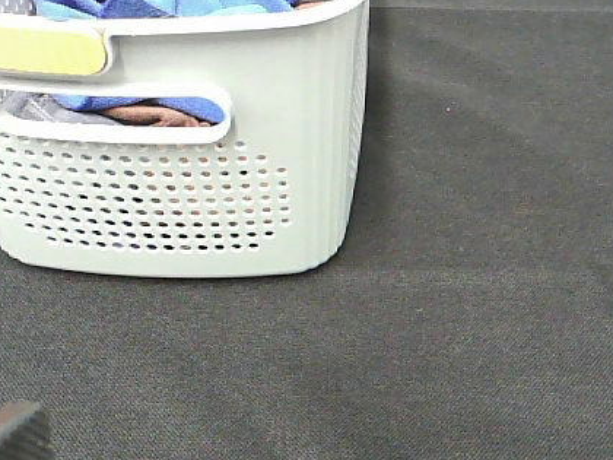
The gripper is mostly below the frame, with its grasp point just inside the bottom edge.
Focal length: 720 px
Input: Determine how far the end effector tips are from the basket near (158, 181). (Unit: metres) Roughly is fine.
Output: 0.30 m from the fingertips.
